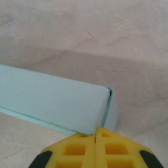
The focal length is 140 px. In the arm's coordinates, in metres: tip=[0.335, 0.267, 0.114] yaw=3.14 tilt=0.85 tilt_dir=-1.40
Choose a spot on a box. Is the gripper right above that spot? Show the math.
Box: at (45, 95)
Going straight down, the gripper lands at: (110, 136)
Error right in the picture ~ -0.039 m
Error up in the picture ~ 0.030 m
Picture right, in the arm's axes = (cos(yaw), sin(yaw)) = (cos(3.14), sin(3.14)) = (-1.000, 0.002)
Picture up, in the arm's axes = (-sin(yaw), cos(yaw)) = (-0.002, -1.000)
Move = error right * picture right + error up * picture up = -0.039 * (-1.000, 0.002) + 0.030 * (-0.002, -1.000) = (0.039, -0.030) m
Goal = tip + move = (0.335, 0.267) + (0.039, -0.030) = (0.374, 0.237) m
Distance to move = sqrt(0.039**2 + (-0.030)**2) = 0.049 m
Lined up (within 0.02 m)? 0.049 >= 0.02, so no
